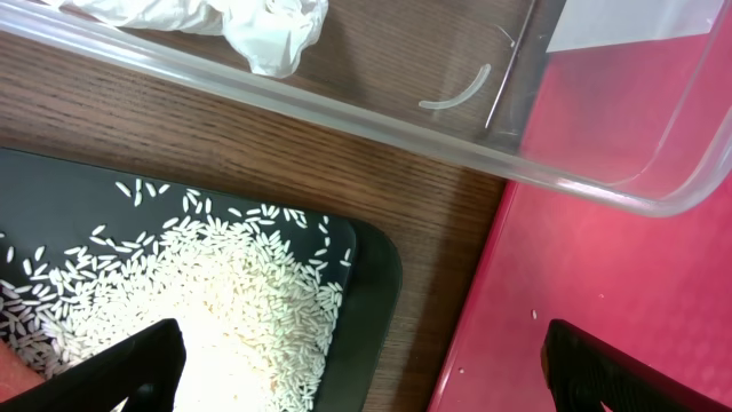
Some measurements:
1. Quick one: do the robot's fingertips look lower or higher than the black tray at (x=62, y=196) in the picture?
lower
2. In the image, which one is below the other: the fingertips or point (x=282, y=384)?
point (x=282, y=384)
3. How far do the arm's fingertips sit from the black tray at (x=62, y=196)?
0.137 metres
